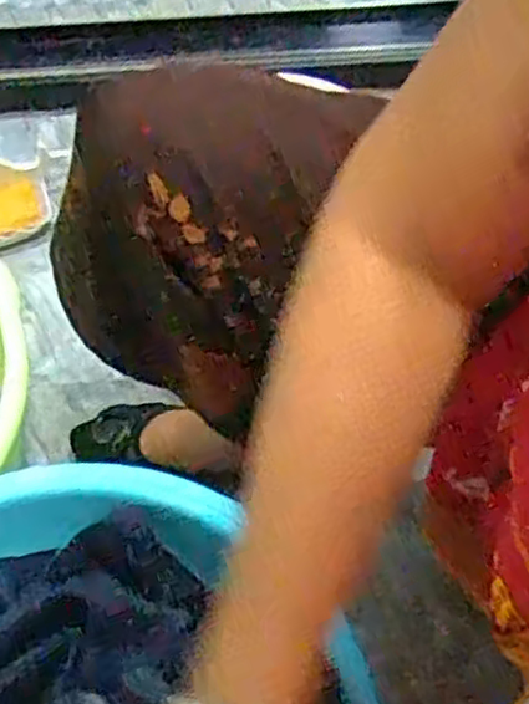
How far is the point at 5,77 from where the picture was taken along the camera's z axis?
42.68 inches

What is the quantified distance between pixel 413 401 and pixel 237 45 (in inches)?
31.74

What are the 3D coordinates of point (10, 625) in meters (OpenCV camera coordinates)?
(-0.157, 0.169, 0.530)

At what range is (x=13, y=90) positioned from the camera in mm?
1095

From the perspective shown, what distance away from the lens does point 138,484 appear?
0.55 meters

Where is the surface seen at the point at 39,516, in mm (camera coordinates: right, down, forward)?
(-143, 105, 546)

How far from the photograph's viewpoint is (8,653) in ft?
1.72

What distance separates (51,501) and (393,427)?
0.27 meters

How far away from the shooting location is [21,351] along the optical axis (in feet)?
2.39

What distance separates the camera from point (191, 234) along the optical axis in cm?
46.8

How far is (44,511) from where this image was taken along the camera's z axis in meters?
0.55

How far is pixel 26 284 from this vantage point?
3.237 feet

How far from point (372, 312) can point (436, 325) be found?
2.7 centimetres

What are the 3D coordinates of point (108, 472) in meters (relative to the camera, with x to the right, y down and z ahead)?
(-0.099, 0.077, 0.549)

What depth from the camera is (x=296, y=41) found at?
1067 millimetres
